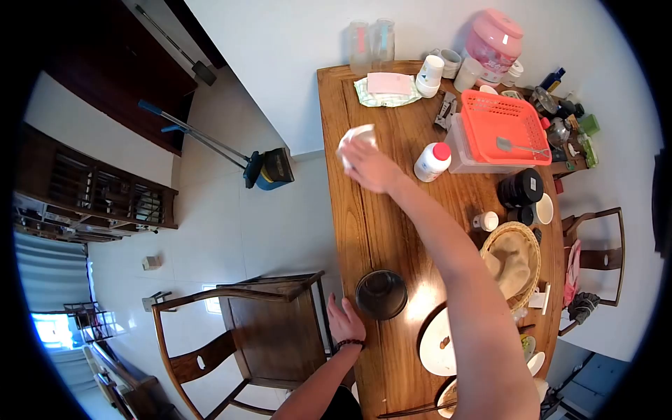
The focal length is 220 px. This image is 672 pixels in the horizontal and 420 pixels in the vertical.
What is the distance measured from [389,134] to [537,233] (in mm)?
558

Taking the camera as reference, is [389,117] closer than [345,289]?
No

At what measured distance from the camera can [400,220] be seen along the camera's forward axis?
51.3 centimetres

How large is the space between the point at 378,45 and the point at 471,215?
0.548 metres

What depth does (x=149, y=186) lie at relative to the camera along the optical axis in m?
1.218

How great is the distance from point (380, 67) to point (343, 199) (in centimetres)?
47.7

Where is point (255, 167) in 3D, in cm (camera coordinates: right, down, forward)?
(-50.1, -22.0, 118.2)

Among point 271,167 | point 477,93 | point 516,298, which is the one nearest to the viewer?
point 477,93

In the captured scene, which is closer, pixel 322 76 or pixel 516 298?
pixel 516 298

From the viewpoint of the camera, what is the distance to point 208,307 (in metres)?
4.219

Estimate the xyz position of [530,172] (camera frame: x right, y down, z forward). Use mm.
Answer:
(475, -82, 378)

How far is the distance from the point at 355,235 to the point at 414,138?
30.6 cm

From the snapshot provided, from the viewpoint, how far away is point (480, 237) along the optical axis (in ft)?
1.585

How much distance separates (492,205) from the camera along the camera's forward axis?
1.623ft

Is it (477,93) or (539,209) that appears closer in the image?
(477,93)

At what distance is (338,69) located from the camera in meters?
0.614

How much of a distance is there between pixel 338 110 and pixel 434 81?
29.8 centimetres

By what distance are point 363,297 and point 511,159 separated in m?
0.481

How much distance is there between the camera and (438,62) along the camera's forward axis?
0.447m

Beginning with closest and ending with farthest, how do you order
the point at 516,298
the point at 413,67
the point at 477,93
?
the point at 477,93 < the point at 516,298 < the point at 413,67

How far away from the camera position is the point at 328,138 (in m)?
0.565

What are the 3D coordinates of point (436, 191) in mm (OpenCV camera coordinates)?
(247, -36, 519)

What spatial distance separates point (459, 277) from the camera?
0.274 meters
